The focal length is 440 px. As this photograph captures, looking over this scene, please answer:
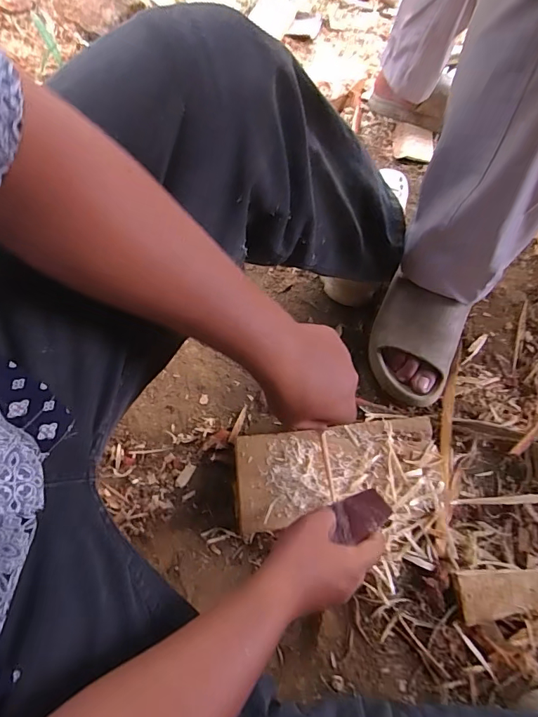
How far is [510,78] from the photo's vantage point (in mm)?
376

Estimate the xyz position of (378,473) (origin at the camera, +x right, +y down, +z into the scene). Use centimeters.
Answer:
(14.3, 15.0, 57.6)

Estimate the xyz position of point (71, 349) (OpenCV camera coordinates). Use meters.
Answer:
(-0.140, -0.007, 0.311)

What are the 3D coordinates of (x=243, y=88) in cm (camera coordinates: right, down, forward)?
(-1.8, -19.0, 30.8)

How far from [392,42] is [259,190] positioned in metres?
0.846

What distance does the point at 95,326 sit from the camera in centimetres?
32.1

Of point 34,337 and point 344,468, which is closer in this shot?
point 34,337

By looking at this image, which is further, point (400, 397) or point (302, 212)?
point (400, 397)

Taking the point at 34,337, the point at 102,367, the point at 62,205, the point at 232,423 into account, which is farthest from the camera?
the point at 232,423

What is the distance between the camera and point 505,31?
357 millimetres

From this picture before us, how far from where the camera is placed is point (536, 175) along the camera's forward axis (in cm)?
41.5

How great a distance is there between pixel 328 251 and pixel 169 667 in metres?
0.426

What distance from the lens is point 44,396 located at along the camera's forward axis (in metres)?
0.298

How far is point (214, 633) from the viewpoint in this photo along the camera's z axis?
30.6 centimetres

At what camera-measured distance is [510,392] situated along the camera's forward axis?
0.691m

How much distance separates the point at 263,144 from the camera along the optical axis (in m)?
0.342

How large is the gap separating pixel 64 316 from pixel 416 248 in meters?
0.464

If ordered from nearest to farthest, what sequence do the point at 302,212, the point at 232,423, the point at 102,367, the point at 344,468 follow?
the point at 102,367
the point at 302,212
the point at 344,468
the point at 232,423

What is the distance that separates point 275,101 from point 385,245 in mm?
307

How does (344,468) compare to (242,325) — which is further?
(344,468)

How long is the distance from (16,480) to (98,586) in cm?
11.3

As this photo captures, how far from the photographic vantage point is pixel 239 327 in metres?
0.302

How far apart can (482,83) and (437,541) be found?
1.798 feet
